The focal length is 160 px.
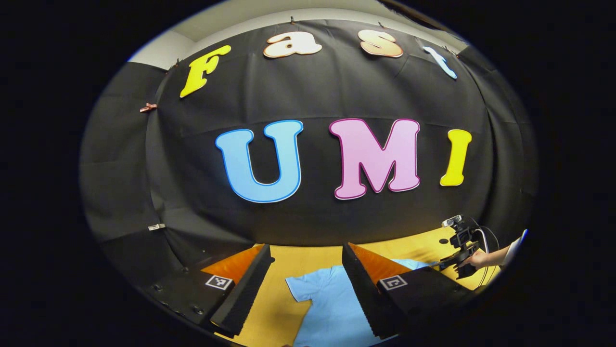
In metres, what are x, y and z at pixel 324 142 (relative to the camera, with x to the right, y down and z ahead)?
(0.044, -0.127, 0.505)

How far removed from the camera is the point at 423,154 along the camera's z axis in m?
0.494

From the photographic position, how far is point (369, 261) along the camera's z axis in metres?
0.098

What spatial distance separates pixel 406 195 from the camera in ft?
1.780

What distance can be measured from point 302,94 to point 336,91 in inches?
4.71

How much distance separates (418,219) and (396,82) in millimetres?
684

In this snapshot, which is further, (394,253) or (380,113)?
(394,253)

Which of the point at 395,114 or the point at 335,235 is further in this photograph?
the point at 335,235

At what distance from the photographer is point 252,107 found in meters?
0.479

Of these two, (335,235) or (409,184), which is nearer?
(409,184)

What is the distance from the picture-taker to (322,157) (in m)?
0.518

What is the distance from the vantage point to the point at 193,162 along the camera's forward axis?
0.543 meters

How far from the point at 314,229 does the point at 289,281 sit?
27.3 cm

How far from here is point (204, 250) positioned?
1.977ft

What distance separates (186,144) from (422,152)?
1008 mm

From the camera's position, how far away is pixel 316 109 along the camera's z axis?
0.479 meters

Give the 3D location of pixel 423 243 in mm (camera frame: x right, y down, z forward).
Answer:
(560, 375, 552)

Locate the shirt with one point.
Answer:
(331,300)
